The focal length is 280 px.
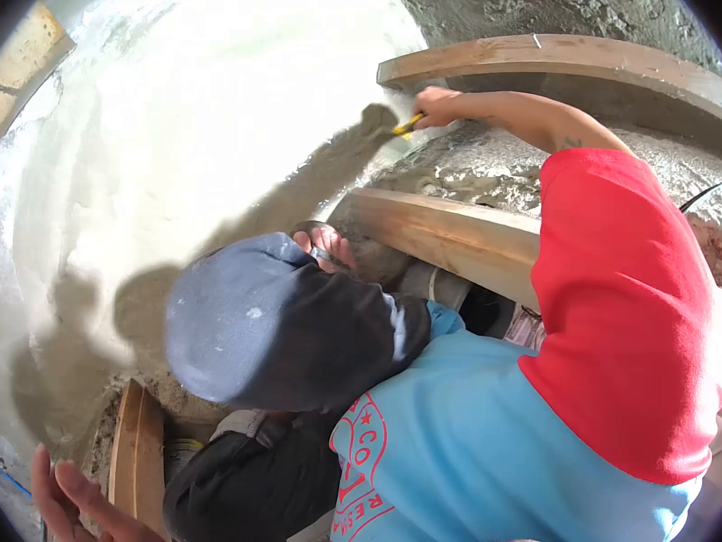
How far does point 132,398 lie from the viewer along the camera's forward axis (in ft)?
1.320

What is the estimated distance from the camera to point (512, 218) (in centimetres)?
28.4

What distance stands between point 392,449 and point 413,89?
73.1 cm

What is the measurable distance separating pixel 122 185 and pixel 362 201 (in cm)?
57.0

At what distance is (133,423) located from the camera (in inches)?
13.86

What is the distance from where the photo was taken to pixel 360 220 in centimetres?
61.6

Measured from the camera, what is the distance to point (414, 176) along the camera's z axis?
0.521 metres

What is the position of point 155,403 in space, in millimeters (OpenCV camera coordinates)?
(-487, 308, 466)

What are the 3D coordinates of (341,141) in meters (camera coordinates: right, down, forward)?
(-0.043, -0.286, 0.565)

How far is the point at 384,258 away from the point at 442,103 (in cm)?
35.4

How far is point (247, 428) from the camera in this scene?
28.2 cm

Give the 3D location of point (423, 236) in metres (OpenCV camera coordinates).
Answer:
(0.100, -0.055, 0.436)

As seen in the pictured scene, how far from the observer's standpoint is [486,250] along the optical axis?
331 millimetres

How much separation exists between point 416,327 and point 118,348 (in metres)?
0.628

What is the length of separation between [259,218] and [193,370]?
0.437 metres

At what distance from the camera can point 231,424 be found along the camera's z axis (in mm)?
291

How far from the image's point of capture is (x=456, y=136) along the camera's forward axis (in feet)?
1.955

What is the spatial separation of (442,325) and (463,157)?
312 mm
